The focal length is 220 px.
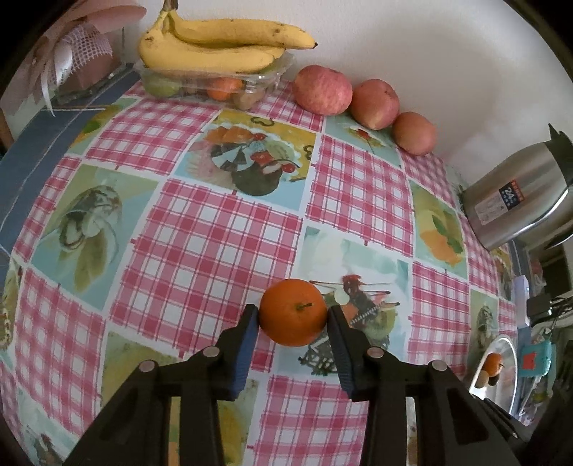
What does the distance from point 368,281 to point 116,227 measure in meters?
0.21

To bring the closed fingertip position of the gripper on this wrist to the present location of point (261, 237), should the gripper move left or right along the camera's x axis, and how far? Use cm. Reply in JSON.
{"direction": "left", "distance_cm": 2.2}

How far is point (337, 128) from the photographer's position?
247 mm

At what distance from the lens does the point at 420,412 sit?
5.0 centimetres

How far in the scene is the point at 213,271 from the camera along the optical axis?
0.479 ft

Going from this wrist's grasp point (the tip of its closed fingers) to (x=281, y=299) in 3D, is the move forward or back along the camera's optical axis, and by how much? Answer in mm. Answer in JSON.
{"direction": "back", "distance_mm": 23}

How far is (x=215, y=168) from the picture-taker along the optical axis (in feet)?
0.56

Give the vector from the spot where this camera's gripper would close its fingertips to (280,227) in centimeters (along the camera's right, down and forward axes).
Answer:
(-0.7, -5.4, 4.1)

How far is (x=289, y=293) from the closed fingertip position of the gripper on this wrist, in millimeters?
25

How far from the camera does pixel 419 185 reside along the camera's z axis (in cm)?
25.1

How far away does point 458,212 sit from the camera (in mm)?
273

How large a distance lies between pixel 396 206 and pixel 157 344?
254mm

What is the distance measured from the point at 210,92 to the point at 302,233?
0.20 m

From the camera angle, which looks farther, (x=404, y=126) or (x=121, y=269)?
(x=404, y=126)

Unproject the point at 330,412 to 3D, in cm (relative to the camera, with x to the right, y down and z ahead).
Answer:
(3.0, 12.0, 13.1)

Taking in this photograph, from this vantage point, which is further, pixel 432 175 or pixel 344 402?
pixel 432 175

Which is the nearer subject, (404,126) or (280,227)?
(280,227)

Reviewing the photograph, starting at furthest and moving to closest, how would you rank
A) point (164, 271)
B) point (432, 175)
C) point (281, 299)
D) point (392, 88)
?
point (432, 175), point (392, 88), point (164, 271), point (281, 299)

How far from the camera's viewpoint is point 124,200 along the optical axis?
0.461 feet

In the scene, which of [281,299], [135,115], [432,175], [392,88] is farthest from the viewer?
[432,175]

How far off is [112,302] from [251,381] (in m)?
0.11

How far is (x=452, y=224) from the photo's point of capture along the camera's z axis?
0.814ft

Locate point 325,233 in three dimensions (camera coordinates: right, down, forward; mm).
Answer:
(29, -16, 181)

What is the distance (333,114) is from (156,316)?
0.29m

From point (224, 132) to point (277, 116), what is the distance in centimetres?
7.3

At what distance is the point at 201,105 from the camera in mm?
199

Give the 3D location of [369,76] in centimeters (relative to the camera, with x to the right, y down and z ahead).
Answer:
(11.8, -26.2, 23.5)
